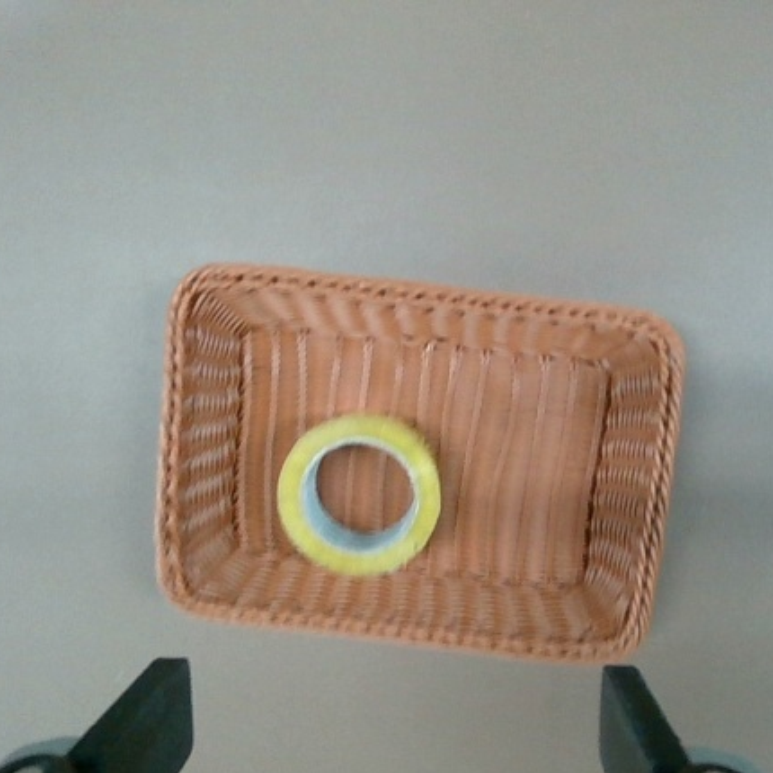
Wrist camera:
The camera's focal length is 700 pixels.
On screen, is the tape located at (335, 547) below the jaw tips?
no
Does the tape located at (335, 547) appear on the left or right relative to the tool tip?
left
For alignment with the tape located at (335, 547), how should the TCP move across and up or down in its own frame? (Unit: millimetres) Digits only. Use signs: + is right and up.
(-66, -43)
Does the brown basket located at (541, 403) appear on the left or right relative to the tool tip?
right
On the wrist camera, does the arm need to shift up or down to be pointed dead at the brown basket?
up
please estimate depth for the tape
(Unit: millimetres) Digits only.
492
